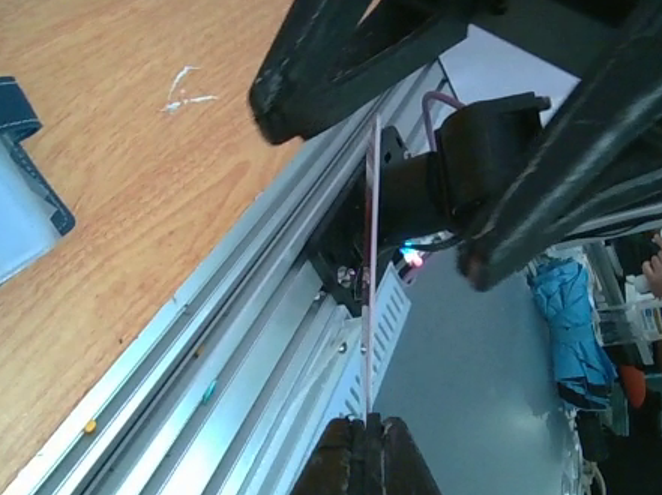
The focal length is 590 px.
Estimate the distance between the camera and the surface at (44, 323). I'd estimate 24.6 cm.
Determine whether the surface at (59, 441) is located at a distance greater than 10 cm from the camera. Yes.
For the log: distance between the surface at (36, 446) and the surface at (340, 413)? ~19.7 cm
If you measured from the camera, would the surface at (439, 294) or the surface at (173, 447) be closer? The surface at (173, 447) is in front.
